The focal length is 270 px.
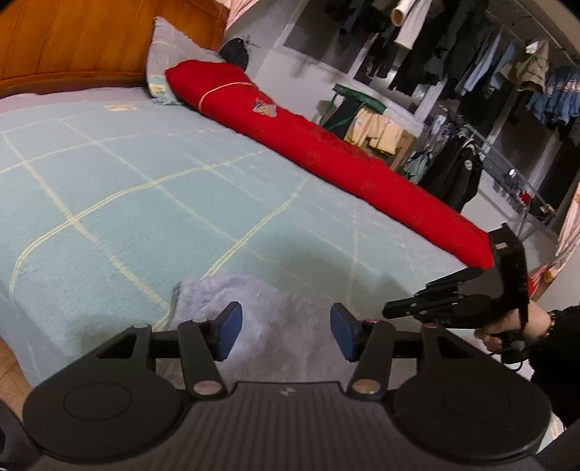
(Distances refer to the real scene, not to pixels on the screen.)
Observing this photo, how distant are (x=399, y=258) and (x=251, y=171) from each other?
377 mm

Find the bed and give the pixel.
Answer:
[145, 203]

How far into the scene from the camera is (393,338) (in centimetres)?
8.8

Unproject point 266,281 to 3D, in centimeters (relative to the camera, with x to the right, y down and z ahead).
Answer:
(-2.3, 4.1, 29.6)

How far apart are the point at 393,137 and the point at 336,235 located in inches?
63.42

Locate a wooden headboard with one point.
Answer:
(91,44)

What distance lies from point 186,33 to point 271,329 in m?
1.354

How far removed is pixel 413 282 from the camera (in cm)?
49.4

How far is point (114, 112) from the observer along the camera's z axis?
0.508m

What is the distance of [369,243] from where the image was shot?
546mm

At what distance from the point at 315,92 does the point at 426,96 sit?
1.118m

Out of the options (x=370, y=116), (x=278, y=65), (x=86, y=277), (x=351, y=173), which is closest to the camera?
(x=86, y=277)

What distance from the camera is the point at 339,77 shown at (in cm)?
219.6

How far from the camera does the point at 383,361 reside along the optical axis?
72 millimetres

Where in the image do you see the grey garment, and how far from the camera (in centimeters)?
[276,319], 23.8 centimeters

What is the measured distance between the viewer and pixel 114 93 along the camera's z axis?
0.661 m

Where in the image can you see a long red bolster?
(326, 152)

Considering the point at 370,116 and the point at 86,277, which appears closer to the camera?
the point at 86,277

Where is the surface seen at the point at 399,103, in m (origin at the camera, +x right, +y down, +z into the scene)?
(1.100, -1.386, 2.206)

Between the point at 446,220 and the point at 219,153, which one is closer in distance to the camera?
the point at 219,153

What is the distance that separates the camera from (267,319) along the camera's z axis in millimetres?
232
